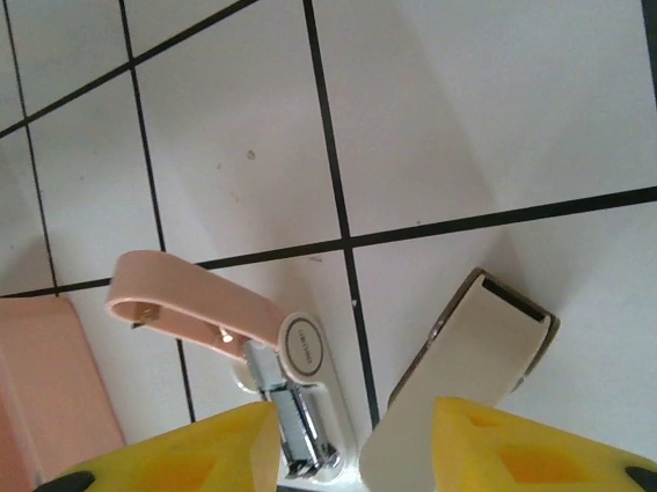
how far is the cream stapler seen at (491, 336) off the gripper centerline, left or right?
3.7 cm to the right.
What is the depth gap between the gripper fingertips and the cream stapler seen at (491, 336), along the approach direction only?
3.0 cm.
